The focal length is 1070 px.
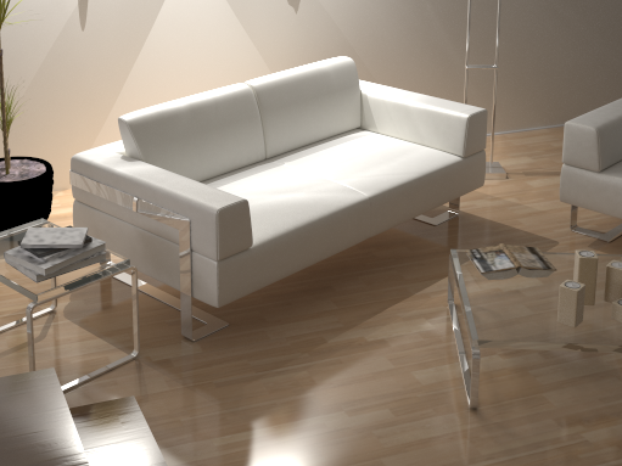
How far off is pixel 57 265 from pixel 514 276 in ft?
5.57

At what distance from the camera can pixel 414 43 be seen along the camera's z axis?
241 inches

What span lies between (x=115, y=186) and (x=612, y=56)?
12.3 feet

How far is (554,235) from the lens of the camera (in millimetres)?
5169

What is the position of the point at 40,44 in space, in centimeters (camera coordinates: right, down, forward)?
(-137, -94, 525)

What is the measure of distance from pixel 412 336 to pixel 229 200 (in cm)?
90

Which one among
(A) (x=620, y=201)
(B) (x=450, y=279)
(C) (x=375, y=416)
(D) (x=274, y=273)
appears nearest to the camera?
(C) (x=375, y=416)

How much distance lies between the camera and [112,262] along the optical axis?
385cm

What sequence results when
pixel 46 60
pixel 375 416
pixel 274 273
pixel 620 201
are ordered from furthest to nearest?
pixel 46 60
pixel 620 201
pixel 274 273
pixel 375 416

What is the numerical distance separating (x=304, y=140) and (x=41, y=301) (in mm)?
1809

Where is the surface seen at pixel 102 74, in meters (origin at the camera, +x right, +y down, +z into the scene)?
(-1.08, -0.81, 5.44)

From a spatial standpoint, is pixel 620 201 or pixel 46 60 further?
pixel 46 60

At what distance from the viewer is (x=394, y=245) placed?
5028 mm

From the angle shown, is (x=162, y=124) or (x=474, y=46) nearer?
(x=162, y=124)

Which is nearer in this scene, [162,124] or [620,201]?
[162,124]

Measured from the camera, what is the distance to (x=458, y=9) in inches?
242

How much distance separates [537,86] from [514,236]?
1736 mm

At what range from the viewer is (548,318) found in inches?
152

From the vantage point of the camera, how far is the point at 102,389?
3838 mm

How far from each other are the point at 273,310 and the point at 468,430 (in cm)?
103

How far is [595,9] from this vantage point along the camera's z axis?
6.53 m

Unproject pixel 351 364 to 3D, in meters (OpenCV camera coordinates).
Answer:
(0.14, 0.47, 4.04)

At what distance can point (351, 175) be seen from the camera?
15.4 ft
